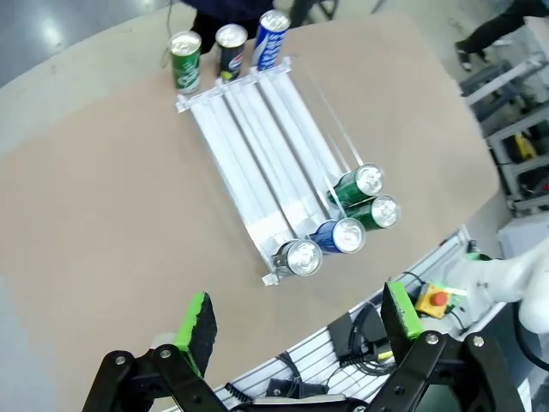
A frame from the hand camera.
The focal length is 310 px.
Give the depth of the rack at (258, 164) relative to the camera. 57.1 centimetres.
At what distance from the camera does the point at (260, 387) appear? 66.1 centimetres.
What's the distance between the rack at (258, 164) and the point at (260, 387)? 50.9 centimetres.
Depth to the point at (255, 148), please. 57.1 centimetres.
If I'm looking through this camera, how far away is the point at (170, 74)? 55.2 centimetres.
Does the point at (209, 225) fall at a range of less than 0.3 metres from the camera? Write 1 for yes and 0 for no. 0
